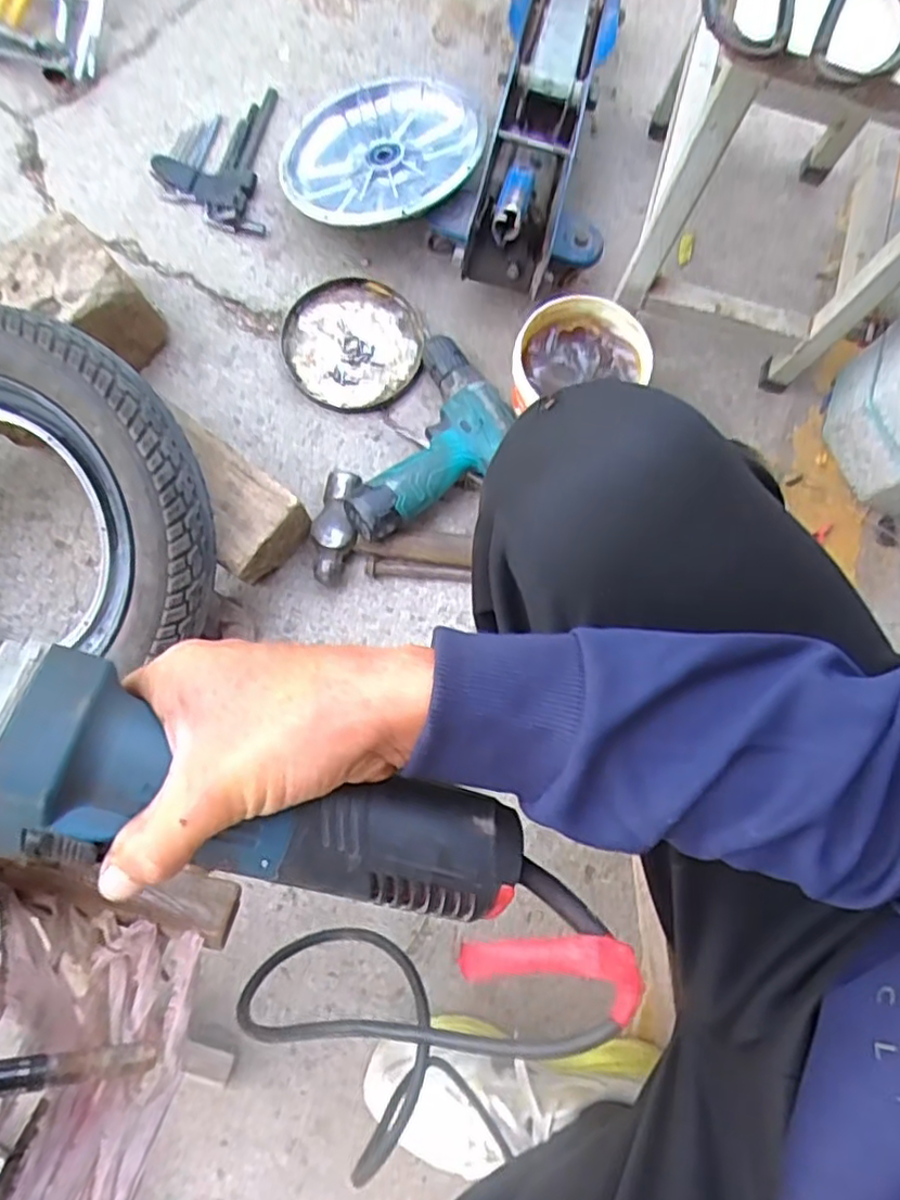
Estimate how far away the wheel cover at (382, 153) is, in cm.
73.2
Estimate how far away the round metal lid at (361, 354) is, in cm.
74.3
